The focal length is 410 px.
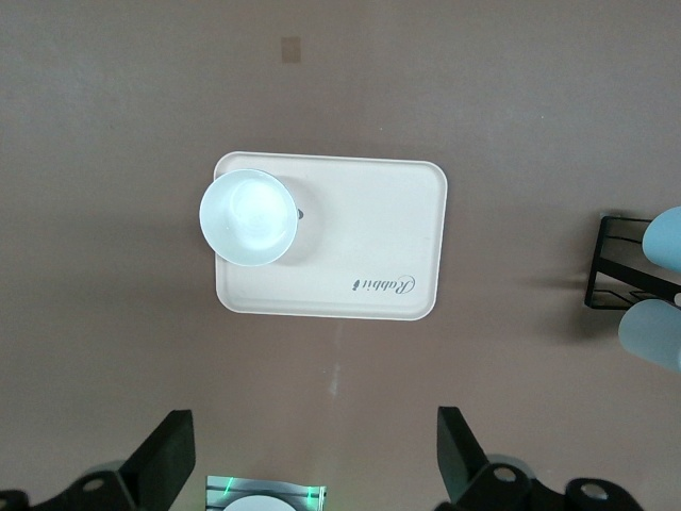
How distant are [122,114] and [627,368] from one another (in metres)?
0.796

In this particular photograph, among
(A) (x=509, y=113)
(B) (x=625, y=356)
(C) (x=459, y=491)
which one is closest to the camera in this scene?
(C) (x=459, y=491)

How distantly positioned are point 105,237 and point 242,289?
0.199 metres

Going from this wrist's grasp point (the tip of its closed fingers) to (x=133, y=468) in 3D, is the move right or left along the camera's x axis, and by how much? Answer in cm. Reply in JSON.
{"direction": "left", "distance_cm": 4.9}

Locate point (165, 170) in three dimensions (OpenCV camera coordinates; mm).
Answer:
(-236, -118, 544)

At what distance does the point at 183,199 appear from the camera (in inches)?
21.76

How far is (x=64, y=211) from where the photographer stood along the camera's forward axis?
0.556 metres

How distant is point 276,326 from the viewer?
595 mm

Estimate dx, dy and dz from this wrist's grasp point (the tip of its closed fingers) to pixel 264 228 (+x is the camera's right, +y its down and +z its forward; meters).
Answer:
(-0.095, -0.104, 0.380)

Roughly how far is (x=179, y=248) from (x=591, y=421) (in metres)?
0.668

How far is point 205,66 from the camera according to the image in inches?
20.26

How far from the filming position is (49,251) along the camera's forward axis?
0.569 metres

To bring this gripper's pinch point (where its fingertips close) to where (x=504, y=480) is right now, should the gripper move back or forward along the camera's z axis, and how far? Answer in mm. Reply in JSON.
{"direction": "back", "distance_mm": 63}

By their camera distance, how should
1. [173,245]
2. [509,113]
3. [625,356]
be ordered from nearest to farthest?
[509,113], [173,245], [625,356]

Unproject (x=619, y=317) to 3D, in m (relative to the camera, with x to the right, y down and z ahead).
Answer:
(0.401, 0.084, 0.594)

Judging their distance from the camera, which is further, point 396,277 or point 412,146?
point 396,277

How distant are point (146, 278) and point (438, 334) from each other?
0.425 meters

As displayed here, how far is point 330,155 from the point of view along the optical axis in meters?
0.540

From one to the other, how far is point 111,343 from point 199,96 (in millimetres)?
374

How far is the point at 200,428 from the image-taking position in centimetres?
63.3

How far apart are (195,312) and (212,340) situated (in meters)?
0.048

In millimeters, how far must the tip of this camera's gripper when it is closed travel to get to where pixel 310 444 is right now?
528

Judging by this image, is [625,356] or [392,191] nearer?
[392,191]

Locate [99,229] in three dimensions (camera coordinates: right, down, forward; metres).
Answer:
(-0.335, -0.042, 0.561)

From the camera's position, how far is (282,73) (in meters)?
0.517

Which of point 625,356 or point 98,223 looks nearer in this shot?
point 98,223

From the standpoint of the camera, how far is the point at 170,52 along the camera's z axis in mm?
511
